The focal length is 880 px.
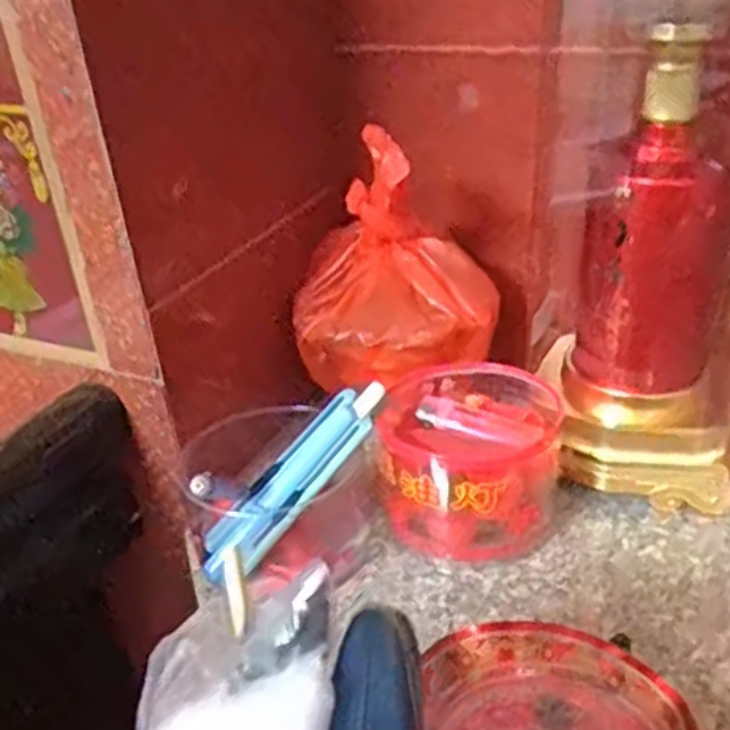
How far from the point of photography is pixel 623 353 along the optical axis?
54.9 centimetres

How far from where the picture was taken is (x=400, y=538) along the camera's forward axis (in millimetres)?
556

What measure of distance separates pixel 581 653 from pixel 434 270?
27.0 cm

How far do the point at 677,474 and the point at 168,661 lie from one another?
1.286 feet

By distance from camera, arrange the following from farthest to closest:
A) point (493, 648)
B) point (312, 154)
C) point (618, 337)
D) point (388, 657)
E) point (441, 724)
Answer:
point (312, 154)
point (618, 337)
point (493, 648)
point (441, 724)
point (388, 657)

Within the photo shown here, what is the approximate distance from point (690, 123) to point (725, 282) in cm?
9.6

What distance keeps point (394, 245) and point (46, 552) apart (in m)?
0.306

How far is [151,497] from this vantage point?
0.583 m

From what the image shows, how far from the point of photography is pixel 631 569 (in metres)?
0.523

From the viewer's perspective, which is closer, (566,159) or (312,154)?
(566,159)

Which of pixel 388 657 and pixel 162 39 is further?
pixel 162 39

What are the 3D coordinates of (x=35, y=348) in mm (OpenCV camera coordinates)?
(-220, -10, 589)

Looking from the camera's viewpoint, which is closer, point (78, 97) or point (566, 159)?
point (78, 97)

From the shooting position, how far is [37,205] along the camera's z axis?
20.41 inches

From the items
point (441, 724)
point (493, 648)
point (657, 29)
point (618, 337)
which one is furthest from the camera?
point (618, 337)

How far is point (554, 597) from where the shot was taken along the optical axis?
1.668 feet

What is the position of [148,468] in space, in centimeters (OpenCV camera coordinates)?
(-14.2, 6.9, 57.2)

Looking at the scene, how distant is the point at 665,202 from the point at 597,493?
0.192 meters

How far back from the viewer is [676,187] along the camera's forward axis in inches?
20.32

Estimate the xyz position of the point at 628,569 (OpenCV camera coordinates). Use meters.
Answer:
(0.160, 0.124, 0.523)

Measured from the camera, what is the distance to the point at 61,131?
46.6cm

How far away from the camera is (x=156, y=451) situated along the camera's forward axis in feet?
1.868
